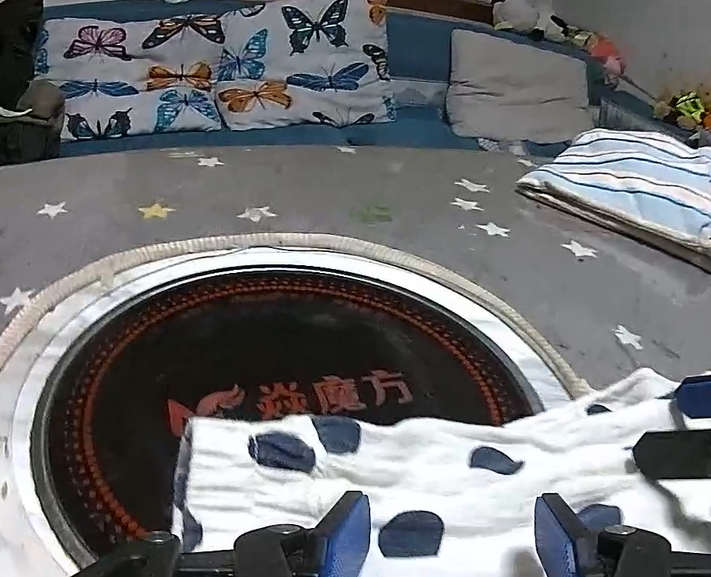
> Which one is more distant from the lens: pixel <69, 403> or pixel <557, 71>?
pixel <557, 71>
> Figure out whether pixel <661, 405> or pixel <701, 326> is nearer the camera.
pixel <661, 405>
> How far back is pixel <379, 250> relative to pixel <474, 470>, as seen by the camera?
roughly 19.5 centimetres
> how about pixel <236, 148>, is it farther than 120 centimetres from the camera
no
